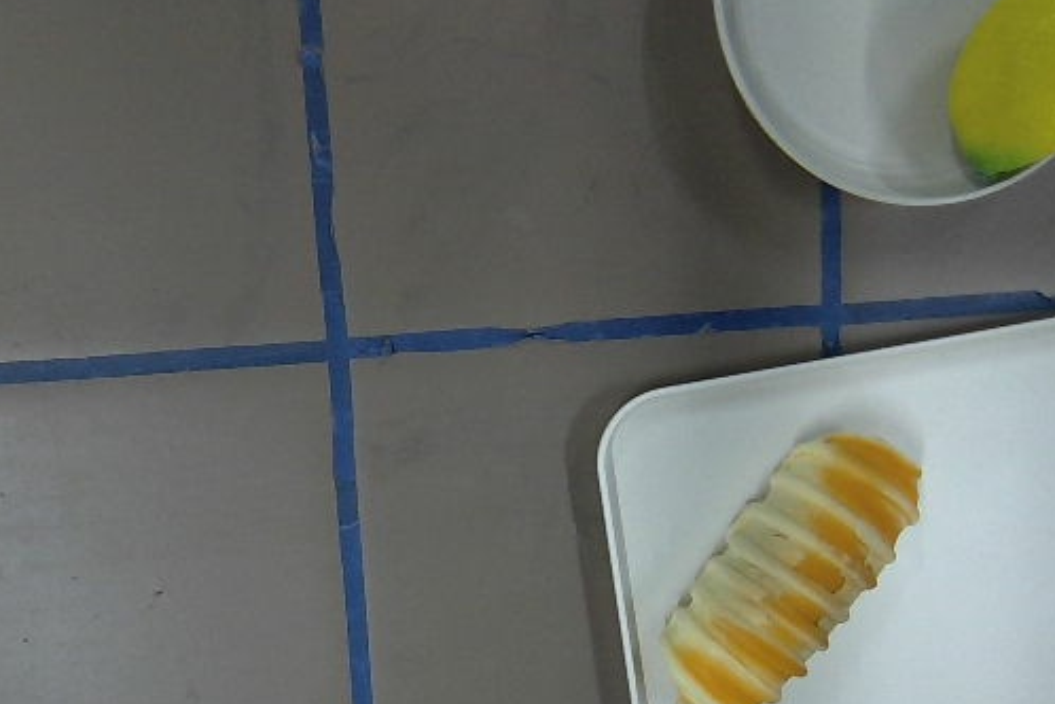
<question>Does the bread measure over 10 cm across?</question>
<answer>no</answer>
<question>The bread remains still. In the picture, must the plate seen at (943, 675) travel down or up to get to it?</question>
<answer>up</answer>
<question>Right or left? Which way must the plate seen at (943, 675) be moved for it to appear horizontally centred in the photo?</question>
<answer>left</answer>
